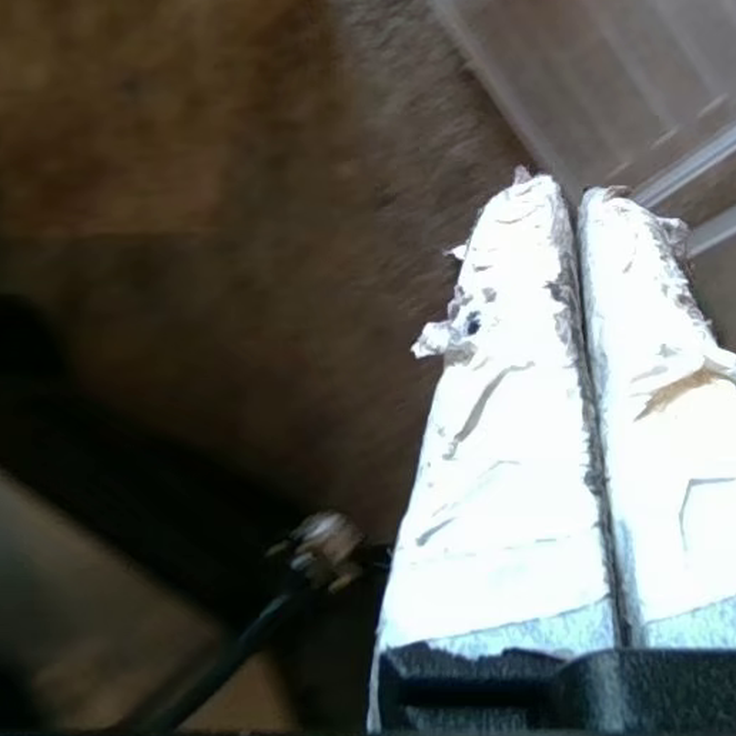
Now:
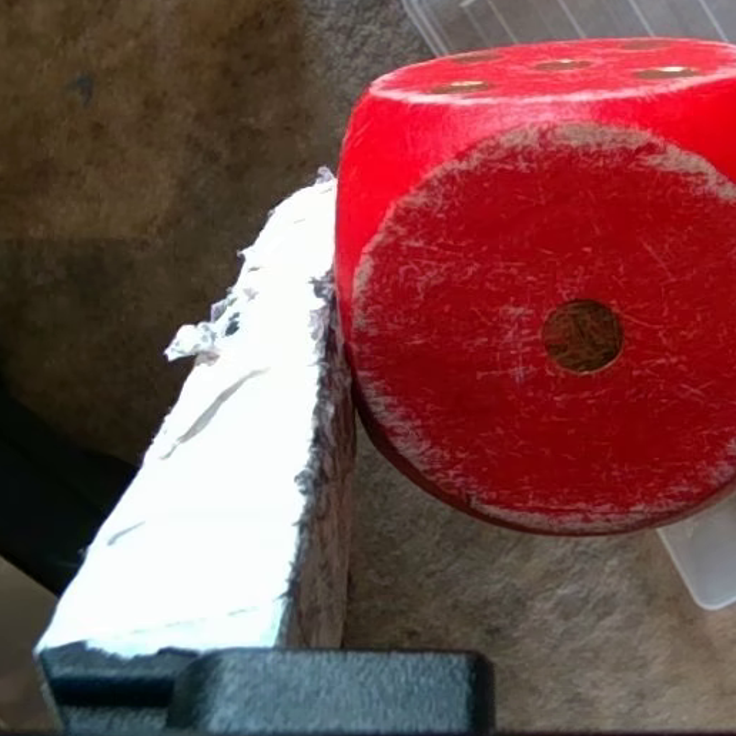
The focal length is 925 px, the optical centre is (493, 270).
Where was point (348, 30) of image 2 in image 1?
[376, 24]
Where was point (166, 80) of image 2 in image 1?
[205, 78]
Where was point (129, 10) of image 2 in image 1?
[168, 13]
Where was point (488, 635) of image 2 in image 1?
hidden
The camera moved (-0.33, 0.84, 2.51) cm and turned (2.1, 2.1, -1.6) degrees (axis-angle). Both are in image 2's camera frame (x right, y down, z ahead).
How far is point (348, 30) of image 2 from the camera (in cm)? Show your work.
Match in image 1: (376, 24)
Lens distortion: small
With the camera's turn undone = (376, 24) rotated by (-2.1, -2.1, 1.6) degrees = (349, 55)
Disparity in y = 55 - 30 = 25 px
Pixels from centre = 55 - 270 = -215 px
Depth = (focal length * move down - pixels from centre * move ahead) / disparity = (925 * 0.84 - (-215) * 2.51) / 25 = (777 - (-539.65)) / 25 = 1316.65 / 25 = 52.7 cm
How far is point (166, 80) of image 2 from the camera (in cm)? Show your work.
Match in image 1: (205, 78)
Lens distortion: small
With the camera's turn undone = (205, 78) rotated by (-2.1, -2.1, 1.6) degrees = (175, 103)
Disparity in y = 103 - 80 = 23 px
Pixels from centre = 103 - 270 = -167 px
Depth = (focal length * move down - pixels from centre * move ahead) / disparity = (925 * 0.84 - (-167) * 2.51) / 23 = (777 - (-419.17)) / 23 = 1196.17 / 23 = 52.0 cm
